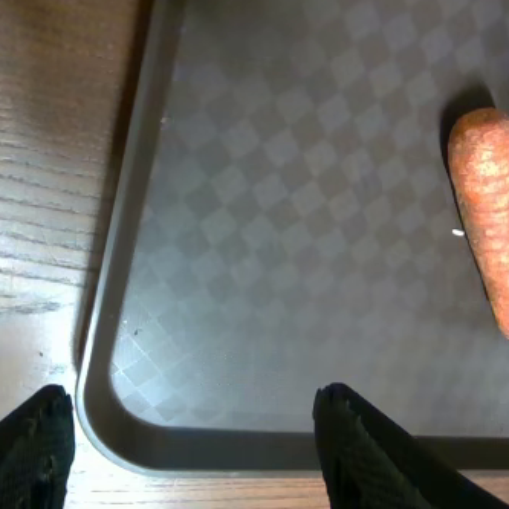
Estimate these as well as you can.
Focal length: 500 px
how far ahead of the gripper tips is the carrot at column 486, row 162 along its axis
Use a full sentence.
Ignoring sideways offset, the carrot at column 486, row 162 is ahead of the fingertips along the approach axis by 4.5 in.
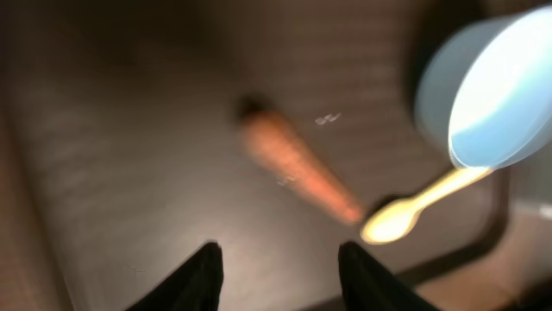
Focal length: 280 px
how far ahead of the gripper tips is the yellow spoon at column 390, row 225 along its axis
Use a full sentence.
Ignoring sideways offset, the yellow spoon at column 390, row 225 is ahead of the fingertips along the approach axis by 5.0 in.
